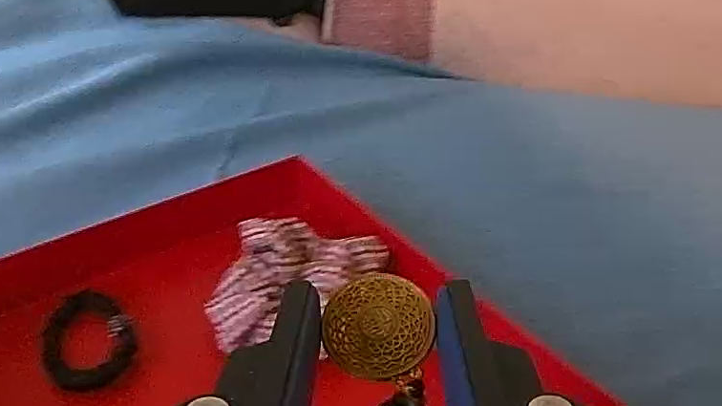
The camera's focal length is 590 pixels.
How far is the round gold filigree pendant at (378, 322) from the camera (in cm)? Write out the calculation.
True span ≈ 2.3 cm
Edges: (378, 273), (378, 381)
Apparent span = 381 − 273 = 108 px
Depth = focal length × true span / apparent span = 590 × 2.3 / 108 = 12.6 cm
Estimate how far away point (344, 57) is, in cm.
54.1
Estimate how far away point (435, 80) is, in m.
0.563
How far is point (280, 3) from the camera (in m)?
0.613
